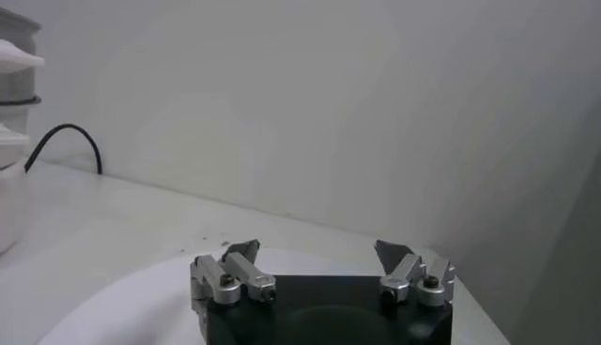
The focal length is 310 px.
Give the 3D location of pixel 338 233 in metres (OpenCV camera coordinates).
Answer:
(0.060, 0.105, 0.540)

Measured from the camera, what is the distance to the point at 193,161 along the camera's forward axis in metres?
0.56

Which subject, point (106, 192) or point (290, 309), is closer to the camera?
point (290, 309)

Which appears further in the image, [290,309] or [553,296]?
[553,296]

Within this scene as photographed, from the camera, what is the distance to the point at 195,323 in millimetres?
263

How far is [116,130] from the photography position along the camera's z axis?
1.838 feet

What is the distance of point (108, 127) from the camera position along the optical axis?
22.05 inches

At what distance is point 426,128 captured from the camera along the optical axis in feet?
1.67

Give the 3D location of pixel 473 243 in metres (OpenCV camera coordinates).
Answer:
(0.303, 0.124, 0.545)

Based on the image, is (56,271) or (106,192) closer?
(56,271)

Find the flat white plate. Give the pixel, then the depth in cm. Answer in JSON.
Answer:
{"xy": [131, 296], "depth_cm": 25.2}

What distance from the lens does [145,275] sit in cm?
27.3

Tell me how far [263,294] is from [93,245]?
12.09 inches

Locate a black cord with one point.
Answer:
(67, 126)

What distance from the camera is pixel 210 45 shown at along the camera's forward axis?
51.5 centimetres

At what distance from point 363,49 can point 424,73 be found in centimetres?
10.6

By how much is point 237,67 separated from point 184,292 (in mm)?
372

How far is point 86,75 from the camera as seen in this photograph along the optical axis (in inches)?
21.42

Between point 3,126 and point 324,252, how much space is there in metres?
0.38
